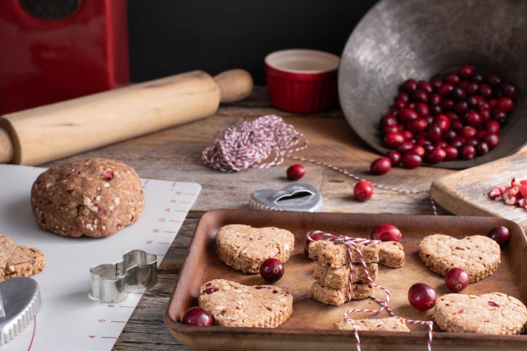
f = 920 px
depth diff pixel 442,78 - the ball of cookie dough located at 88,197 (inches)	9.5
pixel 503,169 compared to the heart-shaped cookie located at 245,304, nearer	heart-shaped cookie located at 245,304
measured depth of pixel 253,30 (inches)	46.4
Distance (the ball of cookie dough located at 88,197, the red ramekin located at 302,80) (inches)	14.4
